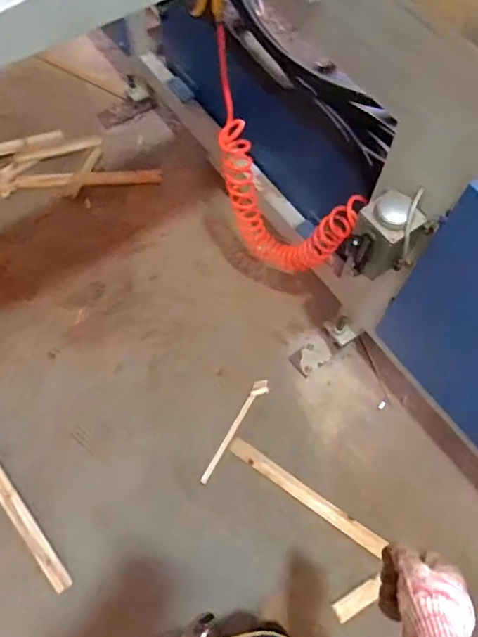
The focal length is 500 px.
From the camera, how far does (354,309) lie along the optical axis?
51.70 inches

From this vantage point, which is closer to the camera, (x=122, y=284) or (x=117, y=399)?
(x=117, y=399)

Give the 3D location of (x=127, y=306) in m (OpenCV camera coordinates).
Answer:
(-0.321, -0.033, 1.445)

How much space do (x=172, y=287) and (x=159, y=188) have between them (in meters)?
0.399

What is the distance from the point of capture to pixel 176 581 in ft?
3.695

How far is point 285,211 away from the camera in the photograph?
1311 mm

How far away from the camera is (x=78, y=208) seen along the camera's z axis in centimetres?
155.8

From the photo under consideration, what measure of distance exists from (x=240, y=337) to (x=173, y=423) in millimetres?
292

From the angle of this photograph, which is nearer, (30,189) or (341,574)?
(341,574)

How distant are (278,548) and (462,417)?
538 millimetres

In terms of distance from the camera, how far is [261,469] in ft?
3.989

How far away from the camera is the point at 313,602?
43.18 inches

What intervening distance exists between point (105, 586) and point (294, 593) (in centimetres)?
42.1

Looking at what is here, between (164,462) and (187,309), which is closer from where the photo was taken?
(164,462)

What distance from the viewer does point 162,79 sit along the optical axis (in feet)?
5.009

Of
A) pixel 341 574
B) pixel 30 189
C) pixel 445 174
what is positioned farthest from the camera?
pixel 30 189

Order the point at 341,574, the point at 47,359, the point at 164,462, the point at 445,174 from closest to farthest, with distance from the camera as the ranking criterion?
the point at 445,174 → the point at 341,574 → the point at 164,462 → the point at 47,359

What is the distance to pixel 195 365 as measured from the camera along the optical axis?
52.63 inches

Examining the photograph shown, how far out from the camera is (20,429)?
4.157 feet

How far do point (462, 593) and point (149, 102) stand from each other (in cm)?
163.8

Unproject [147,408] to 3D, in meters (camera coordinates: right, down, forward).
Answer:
(-0.237, 0.234, 1.299)

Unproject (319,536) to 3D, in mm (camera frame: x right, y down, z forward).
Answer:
(183, 495, 1142)

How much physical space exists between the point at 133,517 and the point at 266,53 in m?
1.110
